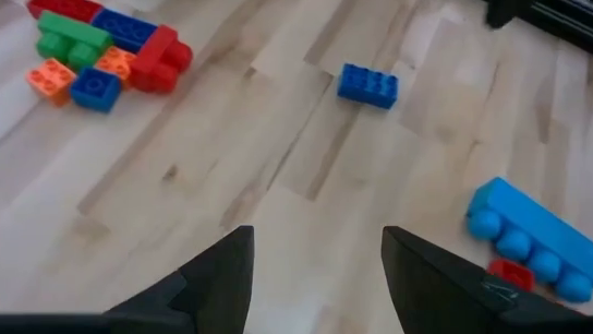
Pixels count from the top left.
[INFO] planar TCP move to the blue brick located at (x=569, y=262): Right 24.7 centimetres, then down 12.6 centimetres
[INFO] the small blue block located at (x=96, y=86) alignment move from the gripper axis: Left 18.9 centimetres, then up 2.4 centimetres
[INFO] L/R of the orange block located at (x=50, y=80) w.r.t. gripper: Left
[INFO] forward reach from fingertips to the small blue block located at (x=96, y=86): 23.8 centimetres
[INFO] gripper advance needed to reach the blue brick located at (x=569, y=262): 17.8 centimetres
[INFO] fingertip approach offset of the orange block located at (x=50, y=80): 22.8 centimetres
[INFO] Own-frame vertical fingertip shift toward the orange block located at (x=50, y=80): Up
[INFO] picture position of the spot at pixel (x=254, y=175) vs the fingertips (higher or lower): Higher
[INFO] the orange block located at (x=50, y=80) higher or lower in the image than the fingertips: Higher
